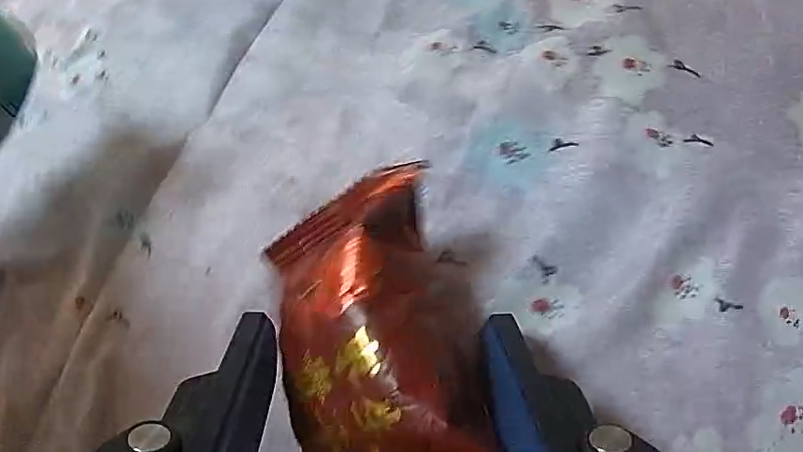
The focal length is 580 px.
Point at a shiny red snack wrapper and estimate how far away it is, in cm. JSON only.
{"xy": [385, 357], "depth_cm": 9.5}
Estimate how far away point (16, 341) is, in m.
0.155
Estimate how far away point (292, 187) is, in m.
0.160
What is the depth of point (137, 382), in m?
0.139
